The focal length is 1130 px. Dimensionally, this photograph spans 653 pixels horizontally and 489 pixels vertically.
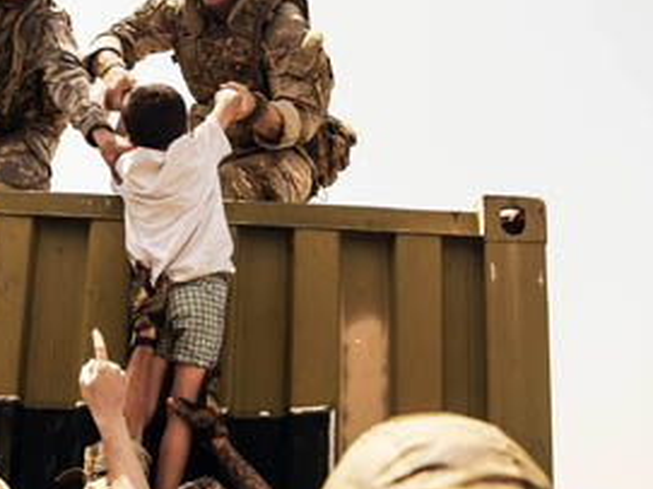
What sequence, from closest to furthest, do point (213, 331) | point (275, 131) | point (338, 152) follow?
point (213, 331), point (275, 131), point (338, 152)

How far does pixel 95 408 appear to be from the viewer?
2480mm

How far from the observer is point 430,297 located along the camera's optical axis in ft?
10.7

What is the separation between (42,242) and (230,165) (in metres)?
1.13

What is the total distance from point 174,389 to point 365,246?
2.36ft

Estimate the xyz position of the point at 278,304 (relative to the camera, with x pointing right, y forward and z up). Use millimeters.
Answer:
(-142, 3265, -175)

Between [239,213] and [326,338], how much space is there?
0.45m

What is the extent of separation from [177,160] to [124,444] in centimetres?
93

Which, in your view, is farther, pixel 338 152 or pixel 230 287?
pixel 338 152

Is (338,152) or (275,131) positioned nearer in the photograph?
(275,131)

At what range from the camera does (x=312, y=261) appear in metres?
3.27

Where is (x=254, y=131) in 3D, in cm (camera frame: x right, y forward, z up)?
(-27, 413, 42)

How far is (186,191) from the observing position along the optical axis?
3064 mm

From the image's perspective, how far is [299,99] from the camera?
4.27m

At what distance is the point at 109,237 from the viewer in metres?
3.23

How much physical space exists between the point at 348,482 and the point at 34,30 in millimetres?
3345

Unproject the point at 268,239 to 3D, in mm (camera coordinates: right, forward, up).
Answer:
(-173, 3312, 14)

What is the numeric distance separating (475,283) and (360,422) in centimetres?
55

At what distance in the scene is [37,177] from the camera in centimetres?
445

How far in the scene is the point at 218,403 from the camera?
310cm

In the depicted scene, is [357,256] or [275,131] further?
[275,131]

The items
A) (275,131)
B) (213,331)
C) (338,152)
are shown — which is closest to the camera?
(213,331)

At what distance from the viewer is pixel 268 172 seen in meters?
4.26
